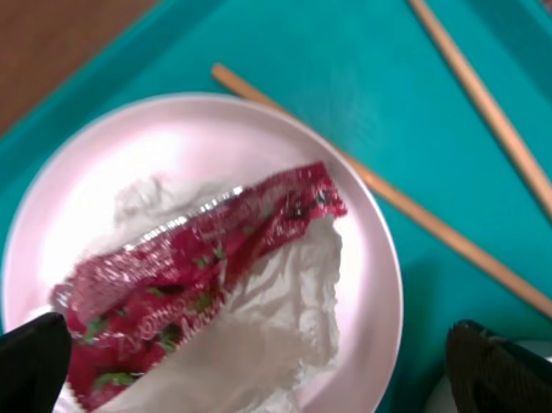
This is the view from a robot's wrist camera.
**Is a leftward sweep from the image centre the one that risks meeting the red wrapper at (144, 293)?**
yes

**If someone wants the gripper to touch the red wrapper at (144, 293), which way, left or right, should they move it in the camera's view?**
left

